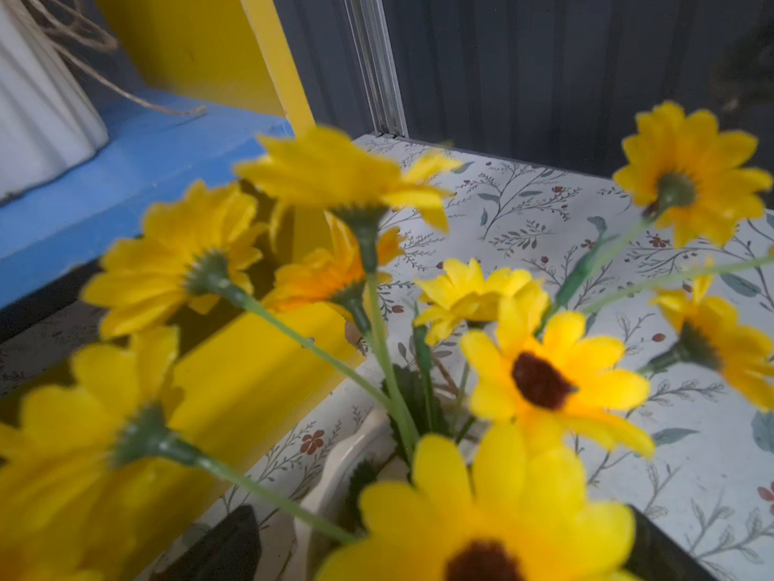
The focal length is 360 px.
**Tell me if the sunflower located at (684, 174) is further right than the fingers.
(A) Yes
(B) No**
(A) Yes

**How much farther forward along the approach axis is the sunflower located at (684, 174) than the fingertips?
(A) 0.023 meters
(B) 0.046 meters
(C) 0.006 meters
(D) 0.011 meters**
(B) 0.046 meters

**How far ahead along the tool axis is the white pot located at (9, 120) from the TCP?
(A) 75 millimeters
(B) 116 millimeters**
(A) 75 millimeters

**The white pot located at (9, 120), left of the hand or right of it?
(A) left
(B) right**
(A) left

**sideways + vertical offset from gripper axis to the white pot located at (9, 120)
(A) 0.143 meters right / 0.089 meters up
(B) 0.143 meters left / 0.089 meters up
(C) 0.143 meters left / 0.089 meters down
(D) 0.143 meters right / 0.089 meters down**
(B) 0.143 meters left / 0.089 meters up

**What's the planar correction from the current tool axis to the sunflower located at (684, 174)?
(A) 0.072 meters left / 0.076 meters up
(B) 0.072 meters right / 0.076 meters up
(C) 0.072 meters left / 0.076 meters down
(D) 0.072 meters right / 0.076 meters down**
(B) 0.072 meters right / 0.076 meters up

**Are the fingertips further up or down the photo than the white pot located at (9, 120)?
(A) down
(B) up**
(A) down

